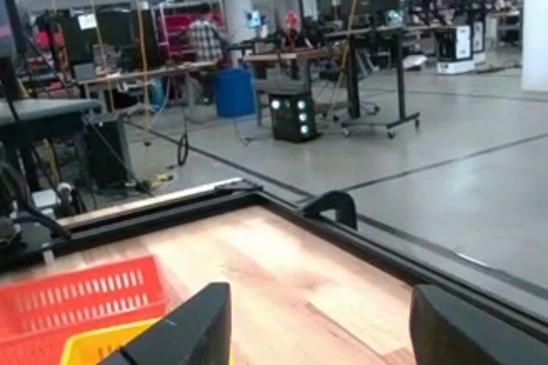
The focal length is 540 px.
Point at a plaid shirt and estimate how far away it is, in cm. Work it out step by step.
Position in the image: (205, 39)
Edges: (198, 19), (211, 60)
Span in pixels = √((211 - 198)² + (60 - 19)²) = 43 px
Real span ≈ 35.6 cm
Distance = focal length × real span / span in pixels = 540 × 35.6 / 43 = 447.1 cm
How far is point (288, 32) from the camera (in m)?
4.734
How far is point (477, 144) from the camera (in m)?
3.964
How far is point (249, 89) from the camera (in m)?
4.976
